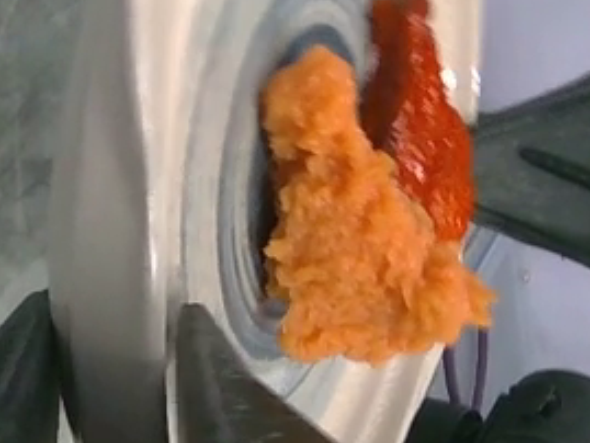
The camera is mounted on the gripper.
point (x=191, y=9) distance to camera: 12.5 cm
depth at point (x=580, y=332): 76.6 cm
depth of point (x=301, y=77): 16.9 cm
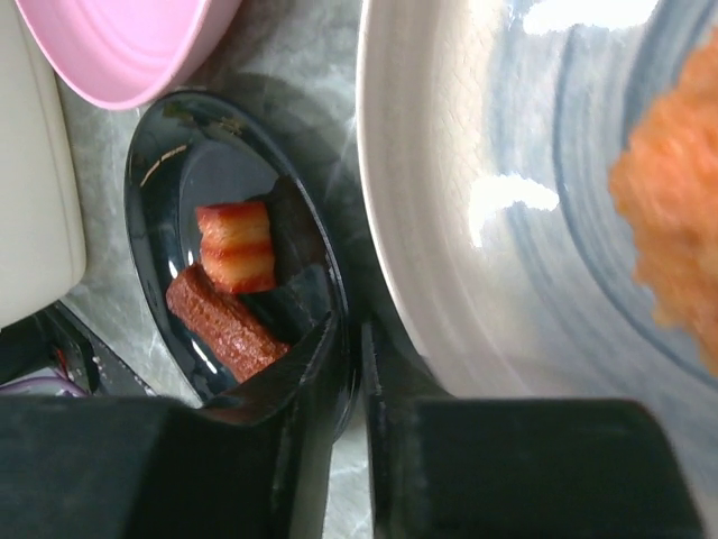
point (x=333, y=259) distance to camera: 12.9 cm
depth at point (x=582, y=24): 8.0 cm
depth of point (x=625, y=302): 8.9 cm
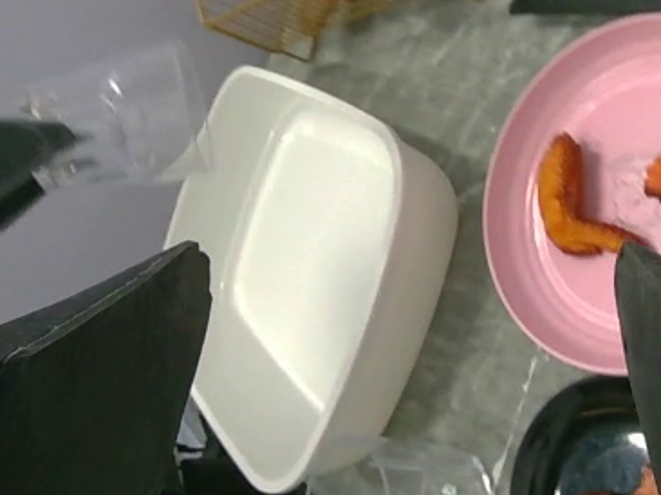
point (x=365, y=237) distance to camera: 60.5 cm
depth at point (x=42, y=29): 75.4 cm
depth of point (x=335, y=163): 66.7 cm
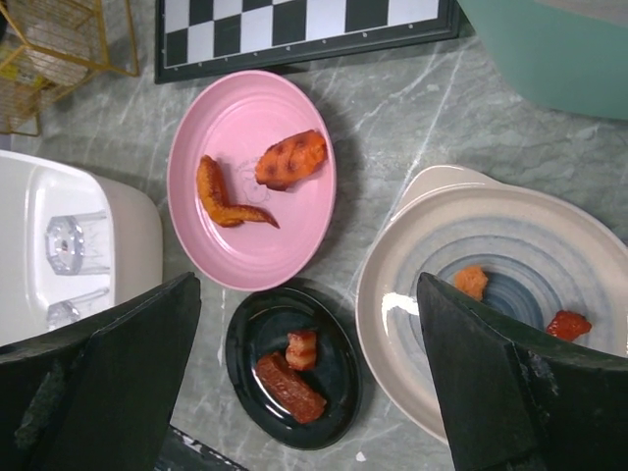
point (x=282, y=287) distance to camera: 34.5 cm
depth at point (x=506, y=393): 7.6 cm
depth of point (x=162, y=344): 11.3 cm
